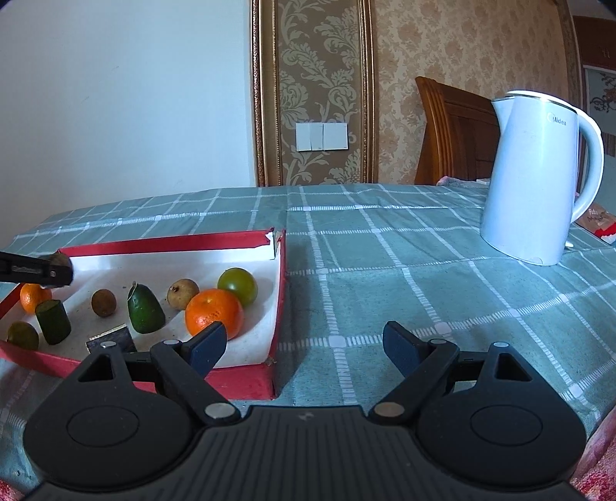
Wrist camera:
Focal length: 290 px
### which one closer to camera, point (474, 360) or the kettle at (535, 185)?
point (474, 360)

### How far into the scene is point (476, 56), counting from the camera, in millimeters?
942 mm

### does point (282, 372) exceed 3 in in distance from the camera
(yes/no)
yes

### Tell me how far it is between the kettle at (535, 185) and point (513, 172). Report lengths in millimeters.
36 mm

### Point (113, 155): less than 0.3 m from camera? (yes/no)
no

